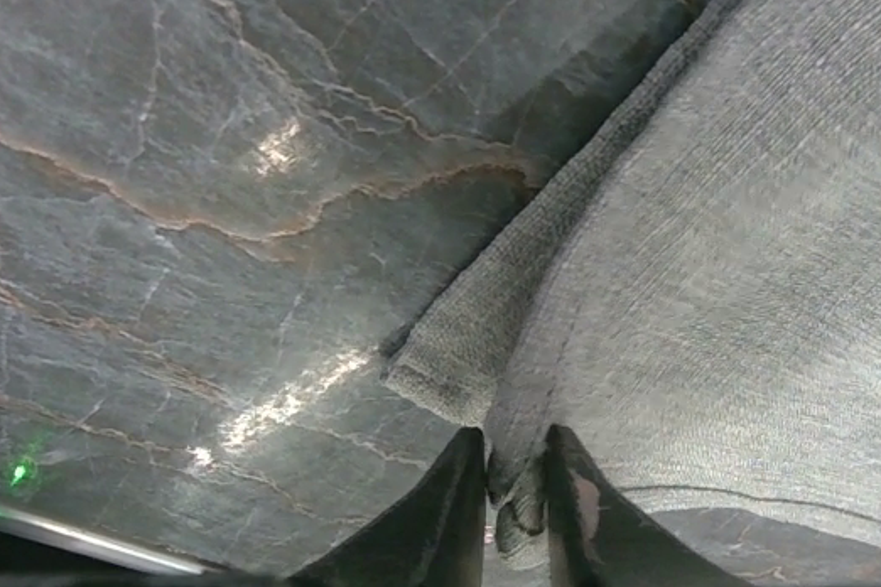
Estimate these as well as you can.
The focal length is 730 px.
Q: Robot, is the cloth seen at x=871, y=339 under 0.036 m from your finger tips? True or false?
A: false
